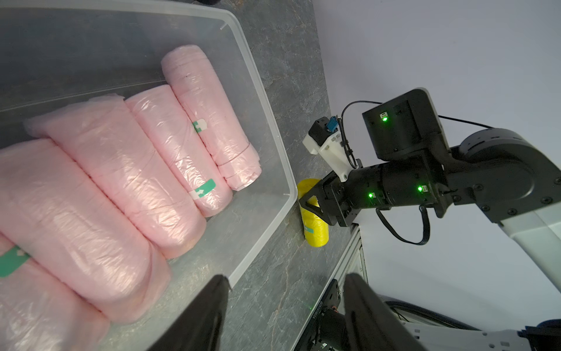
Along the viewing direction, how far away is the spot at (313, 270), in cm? Estimated at 43.8 centimeters.
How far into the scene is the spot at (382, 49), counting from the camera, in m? Depth: 0.448 meters.
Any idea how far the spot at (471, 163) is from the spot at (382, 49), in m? It comes to 0.379 meters.
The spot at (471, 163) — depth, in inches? Roughly 6.8 inches from the viewpoint.
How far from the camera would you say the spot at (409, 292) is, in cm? It's about 65.5 centimeters away.
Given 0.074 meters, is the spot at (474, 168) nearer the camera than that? No
